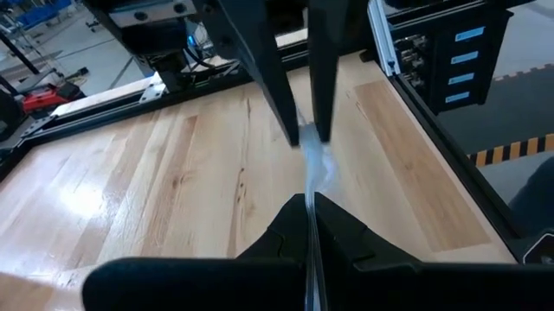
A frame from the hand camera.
**What's the range from the camera to the point at (376, 228)?**
10.3 inches.

**Which is farther away in this picture, the point at (304, 213) or the point at (117, 98)?**
The point at (117, 98).

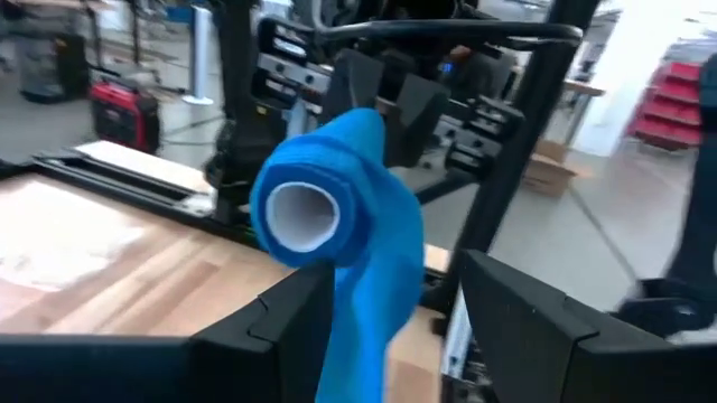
**What's the range from the camera to the point at (26, 208)?**
20.8 inches.

**Which is farther away in this picture, the point at (622, 18) or the point at (417, 112)?**
The point at (622, 18).

